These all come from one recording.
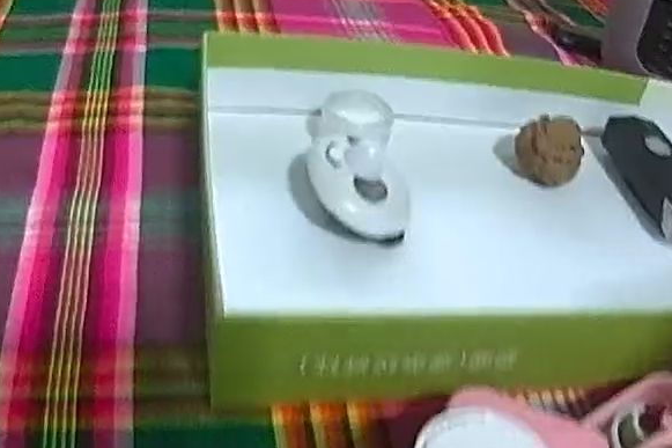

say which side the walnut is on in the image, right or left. right
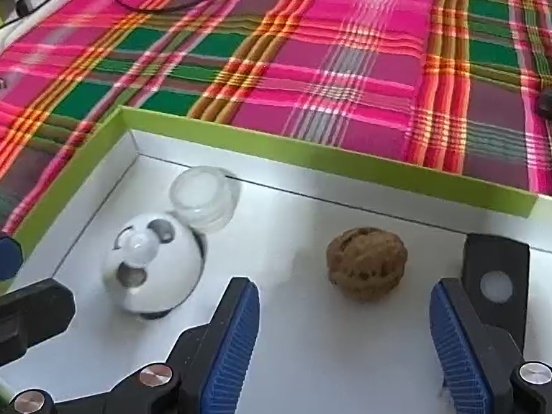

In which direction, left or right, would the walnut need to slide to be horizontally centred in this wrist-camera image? left
